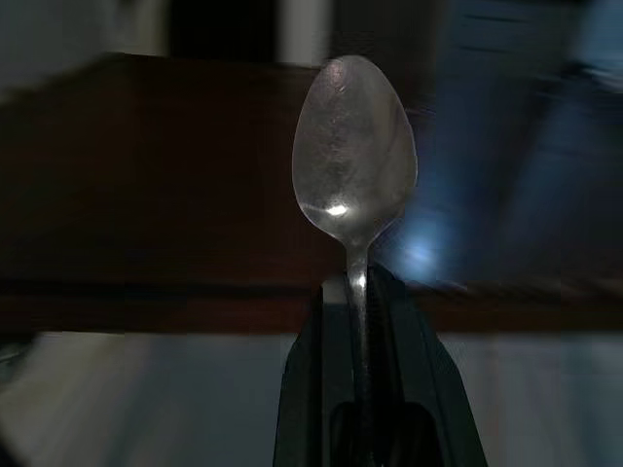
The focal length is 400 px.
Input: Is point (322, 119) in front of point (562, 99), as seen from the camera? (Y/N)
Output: Y
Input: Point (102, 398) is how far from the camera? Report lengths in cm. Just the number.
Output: 83.6
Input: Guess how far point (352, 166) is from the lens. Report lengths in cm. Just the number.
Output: 12.4
